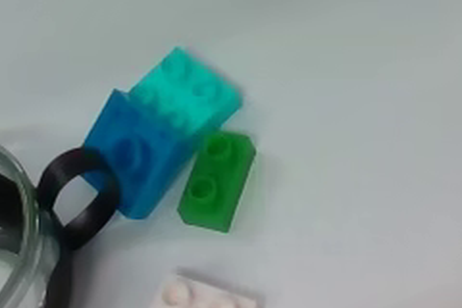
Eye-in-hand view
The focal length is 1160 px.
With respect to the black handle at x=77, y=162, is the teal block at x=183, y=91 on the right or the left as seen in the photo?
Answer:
Right.
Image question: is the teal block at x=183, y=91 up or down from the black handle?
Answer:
Up.
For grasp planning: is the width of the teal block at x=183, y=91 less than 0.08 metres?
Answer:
Yes.
